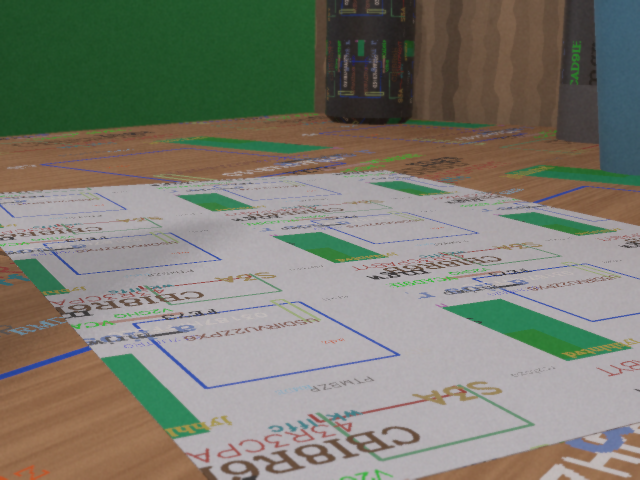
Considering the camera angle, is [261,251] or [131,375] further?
[261,251]

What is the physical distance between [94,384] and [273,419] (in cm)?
3.7

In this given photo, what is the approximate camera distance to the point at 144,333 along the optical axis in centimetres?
19.5

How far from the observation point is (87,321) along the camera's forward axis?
0.203m

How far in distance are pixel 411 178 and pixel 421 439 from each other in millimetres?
306

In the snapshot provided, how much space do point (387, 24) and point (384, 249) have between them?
1.651ft

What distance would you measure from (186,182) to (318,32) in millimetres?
539

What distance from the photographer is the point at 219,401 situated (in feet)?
0.516

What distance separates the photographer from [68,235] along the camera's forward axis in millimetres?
296

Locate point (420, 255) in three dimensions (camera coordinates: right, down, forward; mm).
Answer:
(30, 5, 273)

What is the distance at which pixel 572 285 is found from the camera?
0.787 ft

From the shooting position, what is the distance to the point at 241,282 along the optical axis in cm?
23.8

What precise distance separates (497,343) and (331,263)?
0.261 ft

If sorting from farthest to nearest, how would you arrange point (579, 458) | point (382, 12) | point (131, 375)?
point (382, 12), point (131, 375), point (579, 458)

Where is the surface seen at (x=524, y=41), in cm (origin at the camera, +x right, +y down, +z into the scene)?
(18.0, -17.5, 79.7)

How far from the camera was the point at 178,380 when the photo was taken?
16.7 centimetres

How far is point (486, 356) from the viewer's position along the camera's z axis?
0.183 metres

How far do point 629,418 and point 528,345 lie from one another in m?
0.039

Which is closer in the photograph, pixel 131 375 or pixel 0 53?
pixel 131 375

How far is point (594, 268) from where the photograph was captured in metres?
0.259

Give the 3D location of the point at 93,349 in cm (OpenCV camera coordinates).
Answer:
(-4.6, 2.2, 18.4)

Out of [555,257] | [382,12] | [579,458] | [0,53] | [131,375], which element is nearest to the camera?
[579,458]

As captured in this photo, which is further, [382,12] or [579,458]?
[382,12]
